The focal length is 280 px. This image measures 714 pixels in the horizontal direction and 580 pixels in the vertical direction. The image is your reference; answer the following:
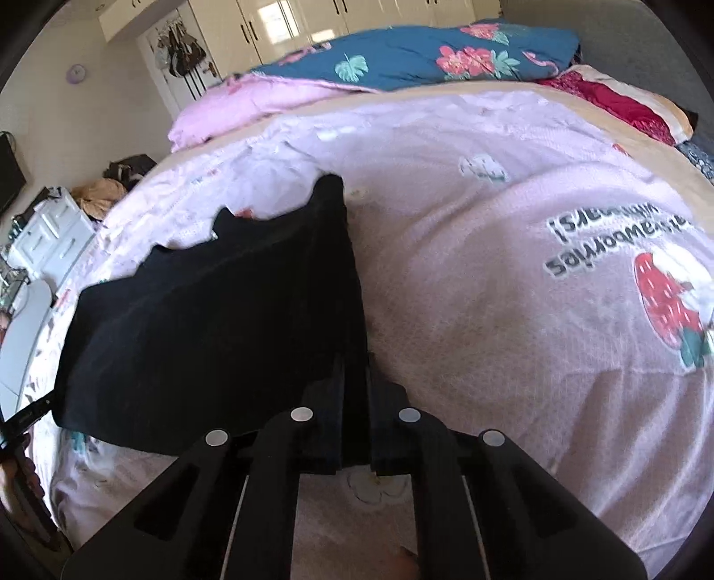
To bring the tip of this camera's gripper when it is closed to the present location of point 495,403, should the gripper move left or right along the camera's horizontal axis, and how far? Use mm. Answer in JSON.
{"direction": "right", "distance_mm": 69}

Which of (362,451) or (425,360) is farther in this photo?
(425,360)

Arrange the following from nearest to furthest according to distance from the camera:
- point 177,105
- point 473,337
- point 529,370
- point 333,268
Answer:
point 529,370 < point 473,337 < point 333,268 < point 177,105

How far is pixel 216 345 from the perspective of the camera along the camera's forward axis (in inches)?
6.66

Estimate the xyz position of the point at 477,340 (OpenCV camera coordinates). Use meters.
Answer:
(0.070, 0.027, 0.145)

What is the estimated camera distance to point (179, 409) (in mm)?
144

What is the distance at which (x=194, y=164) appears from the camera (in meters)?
0.520

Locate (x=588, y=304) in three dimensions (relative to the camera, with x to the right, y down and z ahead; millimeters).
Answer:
(158, 7, 135)

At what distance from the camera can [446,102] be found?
40.9cm

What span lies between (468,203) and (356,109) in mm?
385

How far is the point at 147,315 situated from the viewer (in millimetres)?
213

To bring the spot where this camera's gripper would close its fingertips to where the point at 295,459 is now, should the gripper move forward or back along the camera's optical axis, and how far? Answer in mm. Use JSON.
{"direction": "back", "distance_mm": 68}

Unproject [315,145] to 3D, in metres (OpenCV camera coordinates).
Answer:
(-0.065, -0.242, 0.400)

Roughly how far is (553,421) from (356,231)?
0.670 ft

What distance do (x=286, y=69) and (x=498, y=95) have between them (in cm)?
78.7

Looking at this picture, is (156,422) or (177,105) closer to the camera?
(156,422)

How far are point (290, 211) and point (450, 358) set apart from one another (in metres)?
0.219

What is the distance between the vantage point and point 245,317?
0.179 m

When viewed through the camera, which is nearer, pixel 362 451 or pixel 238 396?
pixel 362 451

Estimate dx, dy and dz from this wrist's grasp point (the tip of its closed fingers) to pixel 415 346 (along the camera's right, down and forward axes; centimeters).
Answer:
(3.4, -0.6, 2.4)

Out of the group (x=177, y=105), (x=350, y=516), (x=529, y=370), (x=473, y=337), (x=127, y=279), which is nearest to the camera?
(x=350, y=516)

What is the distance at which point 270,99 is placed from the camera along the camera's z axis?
0.810 meters

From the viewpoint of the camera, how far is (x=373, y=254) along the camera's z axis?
20.9 centimetres

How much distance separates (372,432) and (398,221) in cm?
18.8

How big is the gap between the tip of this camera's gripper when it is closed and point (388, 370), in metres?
0.025

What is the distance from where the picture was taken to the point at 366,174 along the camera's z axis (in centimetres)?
30.0

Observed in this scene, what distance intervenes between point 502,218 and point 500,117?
0.295 metres
